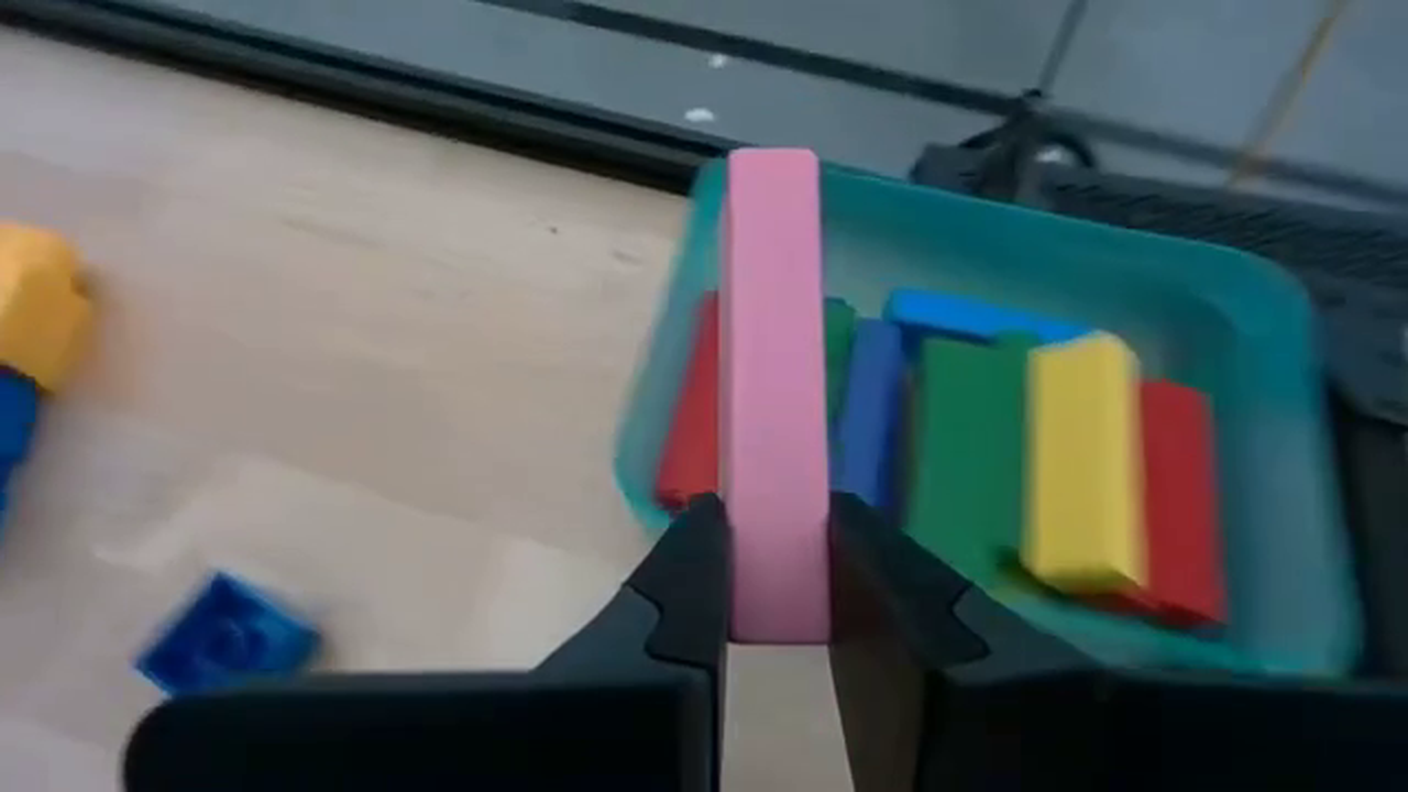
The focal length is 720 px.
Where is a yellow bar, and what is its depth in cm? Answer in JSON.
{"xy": [1083, 537], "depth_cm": 18.8}
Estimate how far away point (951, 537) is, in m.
0.197
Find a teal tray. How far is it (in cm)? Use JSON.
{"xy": [1204, 306], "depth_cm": 23.3}
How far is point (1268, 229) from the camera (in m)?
0.277
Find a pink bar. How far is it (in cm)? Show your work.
Position in the image: (775, 359)
Edge pixels: (723, 398), (824, 395)
Span in pixels = √((824 − 723)² + (398 − 395)²) = 101 px
Physical span ≈ 1.5 cm
Distance from the camera = focal length × physical span ÷ span in pixels = 720 × 1.5 ÷ 101 = 10.7 cm
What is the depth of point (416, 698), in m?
0.036
